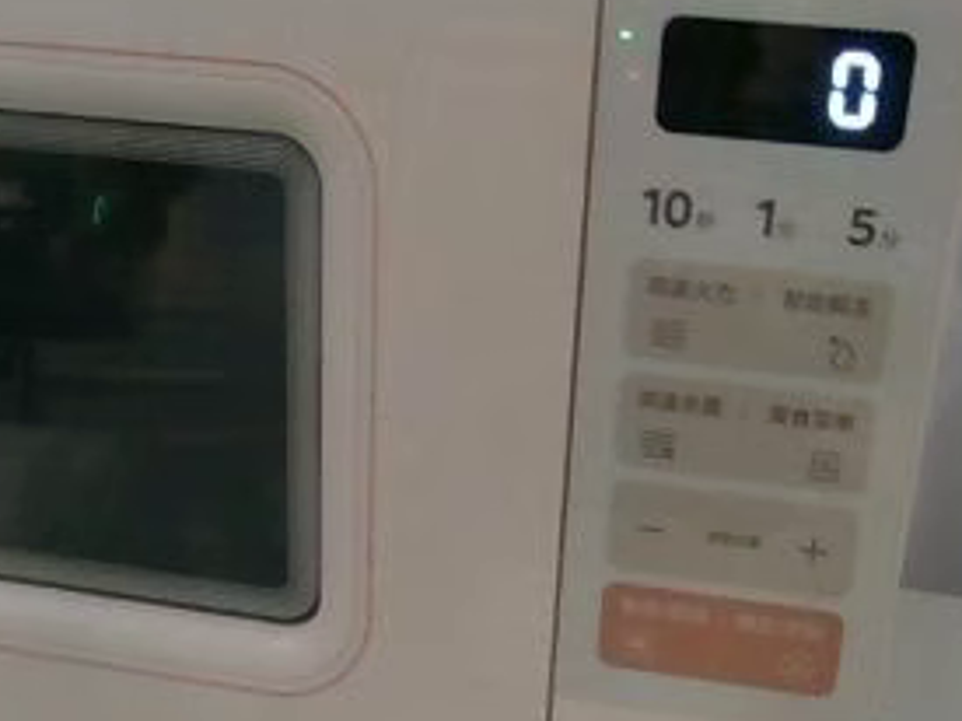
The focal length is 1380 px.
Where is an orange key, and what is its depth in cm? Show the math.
Pixel: (718, 638)
Edge pixels: (599, 621), (838, 656)
Apparent span = √((838 − 599)² + (656 − 621)²) = 242 px
True span ≈ 5.9 cm
Depth = focal length × true span / apparent span = 1380 × 5.9 / 242 = 33.6 cm
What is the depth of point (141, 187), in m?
0.33
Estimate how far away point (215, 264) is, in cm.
33.4
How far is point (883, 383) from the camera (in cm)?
30.8
